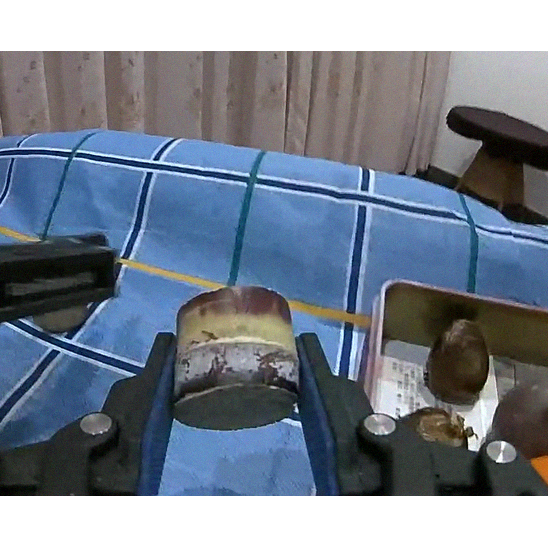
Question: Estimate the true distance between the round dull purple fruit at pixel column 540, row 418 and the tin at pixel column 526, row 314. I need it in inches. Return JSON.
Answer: {"result_in": 2.9}

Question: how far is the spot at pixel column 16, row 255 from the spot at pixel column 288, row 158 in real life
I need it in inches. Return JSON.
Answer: {"result_in": 8.8}

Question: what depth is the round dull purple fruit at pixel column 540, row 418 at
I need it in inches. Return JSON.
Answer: {"result_in": 5.9}

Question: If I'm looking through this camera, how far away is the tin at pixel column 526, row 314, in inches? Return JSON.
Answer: {"result_in": 8.1}

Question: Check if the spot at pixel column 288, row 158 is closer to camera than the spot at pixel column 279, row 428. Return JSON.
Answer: {"result": false}

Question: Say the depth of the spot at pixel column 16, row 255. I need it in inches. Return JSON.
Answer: {"result_in": 4.4}

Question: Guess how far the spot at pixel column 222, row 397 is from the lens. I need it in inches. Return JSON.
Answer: {"result_in": 3.8}

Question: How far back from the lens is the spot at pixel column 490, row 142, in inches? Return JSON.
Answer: {"result_in": 63.2}

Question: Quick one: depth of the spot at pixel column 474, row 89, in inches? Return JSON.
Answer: {"result_in": 80.0}

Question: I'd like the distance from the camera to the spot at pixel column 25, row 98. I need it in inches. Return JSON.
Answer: {"result_in": 29.9}

